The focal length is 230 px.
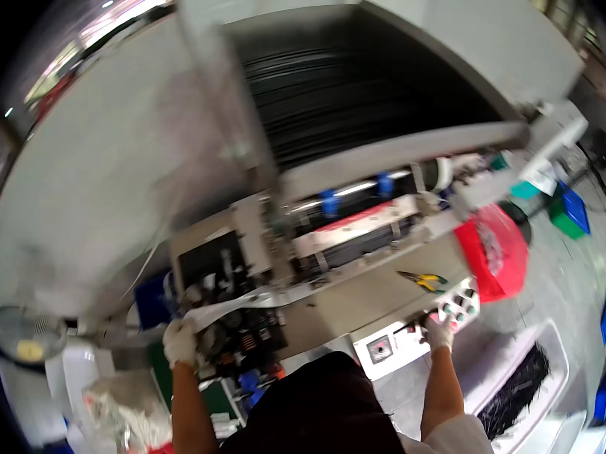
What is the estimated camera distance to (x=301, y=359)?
3.422ft

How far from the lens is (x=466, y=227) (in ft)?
1.940

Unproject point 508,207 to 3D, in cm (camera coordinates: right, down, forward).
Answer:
(139.6, -16.3, 113.2)

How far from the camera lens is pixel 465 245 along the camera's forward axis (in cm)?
61.7

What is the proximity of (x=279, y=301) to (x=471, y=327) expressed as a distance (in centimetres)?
105.9

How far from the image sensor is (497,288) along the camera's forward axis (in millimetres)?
498

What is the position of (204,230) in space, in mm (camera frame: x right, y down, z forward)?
(-317, 8, 701)

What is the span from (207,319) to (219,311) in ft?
0.113

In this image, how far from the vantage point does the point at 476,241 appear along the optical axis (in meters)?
0.566

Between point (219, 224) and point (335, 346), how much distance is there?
0.787 m

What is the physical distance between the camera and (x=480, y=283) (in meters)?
0.560

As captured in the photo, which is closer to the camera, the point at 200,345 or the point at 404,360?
the point at 200,345

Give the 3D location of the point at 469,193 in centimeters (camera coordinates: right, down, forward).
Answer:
(46.4, -10.4, 52.6)

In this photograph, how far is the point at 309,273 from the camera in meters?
0.485

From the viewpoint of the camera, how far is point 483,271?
0.537 m

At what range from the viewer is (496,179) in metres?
0.534

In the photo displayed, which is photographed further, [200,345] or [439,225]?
[439,225]

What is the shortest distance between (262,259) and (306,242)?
143mm

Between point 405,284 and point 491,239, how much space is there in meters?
0.498

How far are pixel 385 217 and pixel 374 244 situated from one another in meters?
0.093
